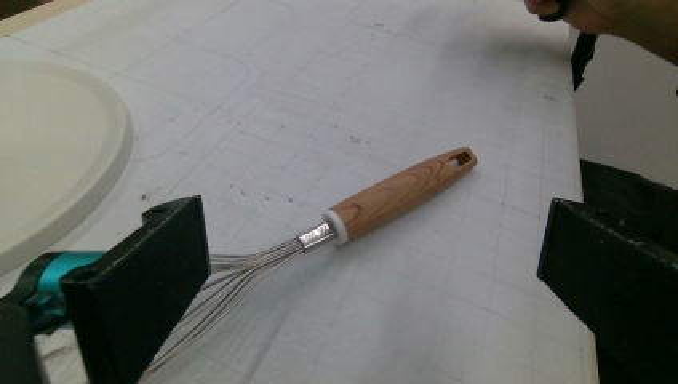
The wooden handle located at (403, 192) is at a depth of 20.7 cm.
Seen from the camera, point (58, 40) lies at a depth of 31.9 cm.
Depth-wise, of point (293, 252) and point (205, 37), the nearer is point (293, 252).
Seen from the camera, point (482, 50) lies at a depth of 37.5 cm.
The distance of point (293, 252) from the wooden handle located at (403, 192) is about 7.4 cm.
